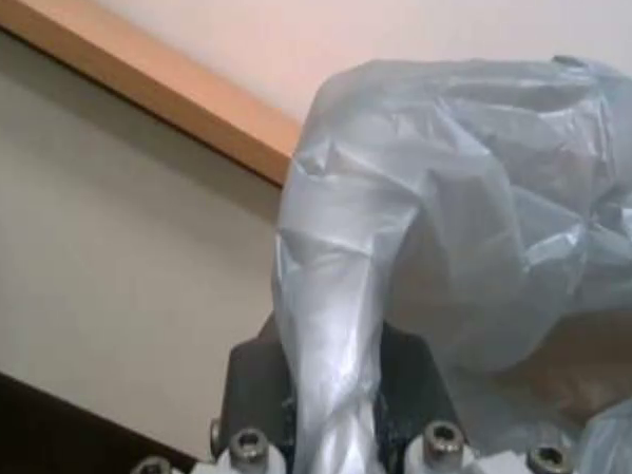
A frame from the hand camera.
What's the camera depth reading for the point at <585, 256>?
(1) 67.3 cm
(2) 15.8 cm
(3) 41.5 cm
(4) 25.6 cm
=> 2
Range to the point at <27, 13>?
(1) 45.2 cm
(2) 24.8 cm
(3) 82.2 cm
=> 2
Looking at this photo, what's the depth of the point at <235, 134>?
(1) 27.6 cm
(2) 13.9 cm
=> 1
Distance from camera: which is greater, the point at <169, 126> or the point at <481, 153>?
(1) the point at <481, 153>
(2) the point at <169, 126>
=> 2
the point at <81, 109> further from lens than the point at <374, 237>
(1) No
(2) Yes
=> 2
